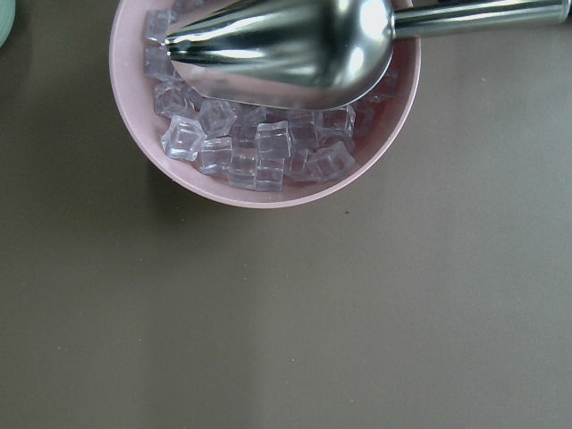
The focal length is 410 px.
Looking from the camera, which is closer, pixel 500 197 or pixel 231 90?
pixel 231 90

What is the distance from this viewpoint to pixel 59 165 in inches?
14.11

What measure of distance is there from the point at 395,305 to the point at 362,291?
0.097 feet

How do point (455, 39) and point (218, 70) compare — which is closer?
point (218, 70)

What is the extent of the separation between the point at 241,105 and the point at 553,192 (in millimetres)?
269

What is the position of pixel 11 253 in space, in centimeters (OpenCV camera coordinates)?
(-23.8, 3.5, 35.6)

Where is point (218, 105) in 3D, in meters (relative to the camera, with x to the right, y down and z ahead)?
(-0.049, -0.077, 0.293)

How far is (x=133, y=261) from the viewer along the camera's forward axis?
0.353 meters

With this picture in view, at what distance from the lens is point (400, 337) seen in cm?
34.5

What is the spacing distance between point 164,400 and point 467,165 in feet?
1.064

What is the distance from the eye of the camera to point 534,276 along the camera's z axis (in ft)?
1.133

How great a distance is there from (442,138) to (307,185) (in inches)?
5.43

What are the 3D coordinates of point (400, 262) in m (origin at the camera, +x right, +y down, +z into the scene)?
(0.096, 0.041, 0.348)

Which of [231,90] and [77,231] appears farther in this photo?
[77,231]

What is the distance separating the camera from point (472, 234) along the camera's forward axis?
348 mm

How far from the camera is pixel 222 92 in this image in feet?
0.907

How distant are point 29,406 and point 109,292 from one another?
0.117 metres

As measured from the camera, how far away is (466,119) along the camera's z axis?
13.87 inches

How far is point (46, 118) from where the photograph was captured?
0.360 metres

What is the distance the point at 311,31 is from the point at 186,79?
0.298 ft

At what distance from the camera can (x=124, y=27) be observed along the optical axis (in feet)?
0.884
